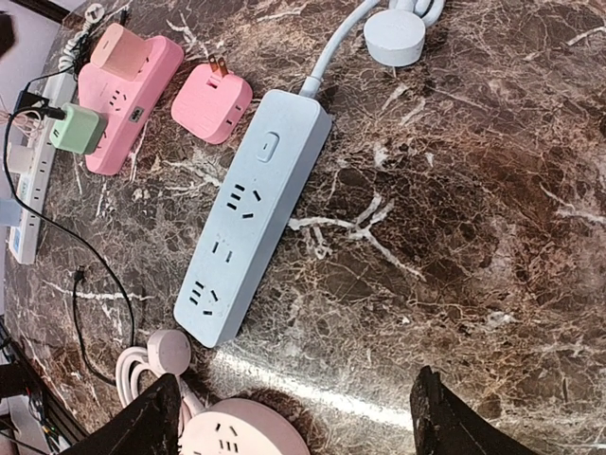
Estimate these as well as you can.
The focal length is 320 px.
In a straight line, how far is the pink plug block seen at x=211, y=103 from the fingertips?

21.2 cm

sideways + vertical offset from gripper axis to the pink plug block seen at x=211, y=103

6.5 cm left and 7.3 cm up

